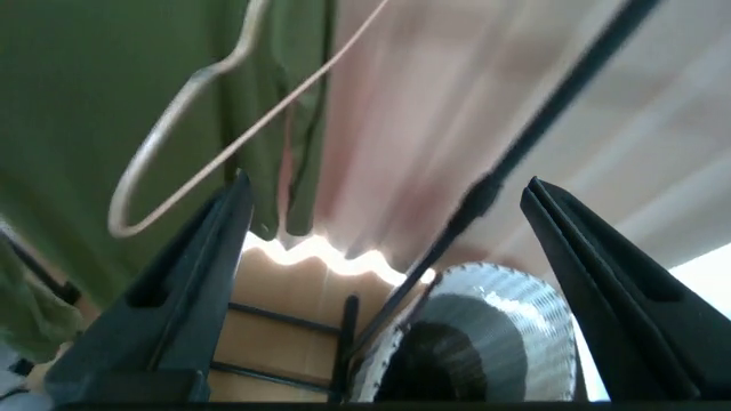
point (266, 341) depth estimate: 1.015 metres
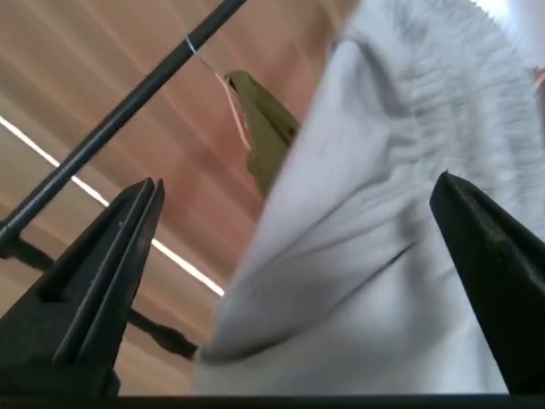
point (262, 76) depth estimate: 0.840 metres
